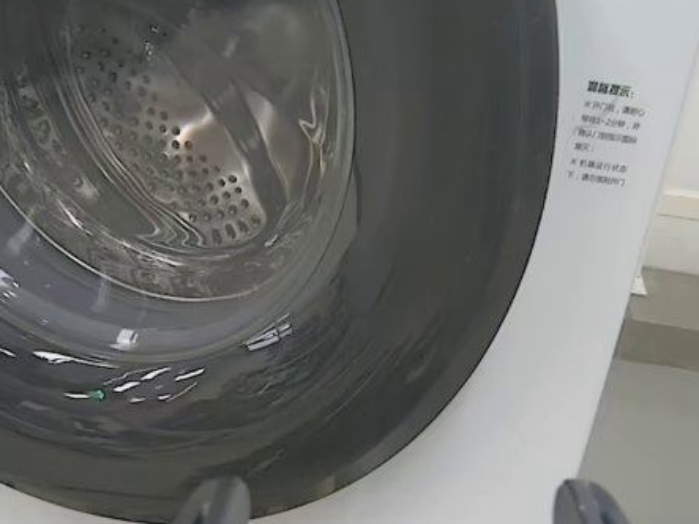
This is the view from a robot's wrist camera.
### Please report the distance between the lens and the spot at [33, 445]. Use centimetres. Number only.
45.4

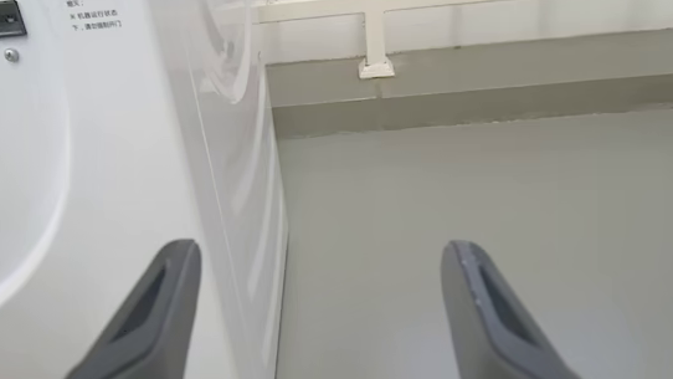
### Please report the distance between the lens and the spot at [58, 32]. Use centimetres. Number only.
32.8

